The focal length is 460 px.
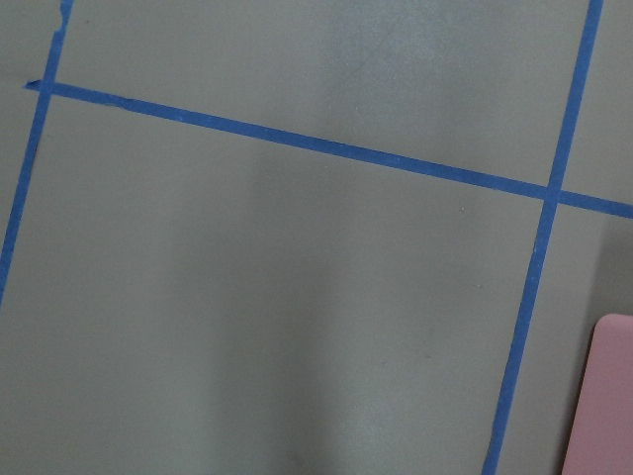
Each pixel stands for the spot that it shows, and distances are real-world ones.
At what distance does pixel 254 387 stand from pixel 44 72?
0.296 meters

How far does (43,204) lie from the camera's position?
14.10 inches

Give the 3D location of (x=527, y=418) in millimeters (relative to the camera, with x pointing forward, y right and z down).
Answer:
(336, 154, 134)

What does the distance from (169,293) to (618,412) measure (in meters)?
0.339

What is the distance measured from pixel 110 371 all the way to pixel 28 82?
0.236m

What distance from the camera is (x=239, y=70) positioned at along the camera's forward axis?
1.152ft

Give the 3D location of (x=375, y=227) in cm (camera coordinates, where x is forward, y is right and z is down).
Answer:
(34.4, 4.3, -0.7)

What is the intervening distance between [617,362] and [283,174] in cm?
27.5

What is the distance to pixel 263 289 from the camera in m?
0.347

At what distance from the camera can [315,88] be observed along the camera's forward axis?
348 millimetres

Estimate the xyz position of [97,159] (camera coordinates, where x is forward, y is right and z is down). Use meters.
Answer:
(0.356, -0.172, -0.059)

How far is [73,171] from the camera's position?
0.357 meters

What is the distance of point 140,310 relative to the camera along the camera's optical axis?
0.352 metres

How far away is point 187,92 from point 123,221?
0.365ft

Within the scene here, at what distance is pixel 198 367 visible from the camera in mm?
349

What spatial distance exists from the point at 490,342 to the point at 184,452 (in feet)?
0.804

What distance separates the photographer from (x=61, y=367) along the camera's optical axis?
35.5 centimetres

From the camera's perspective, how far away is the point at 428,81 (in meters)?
0.343
